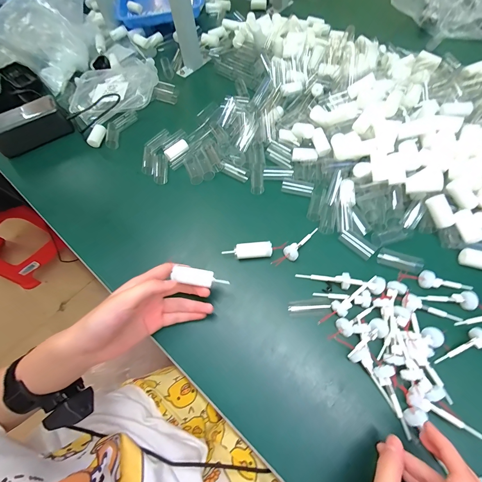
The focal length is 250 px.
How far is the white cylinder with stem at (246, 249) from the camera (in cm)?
34.1
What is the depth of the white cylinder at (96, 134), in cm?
46.5
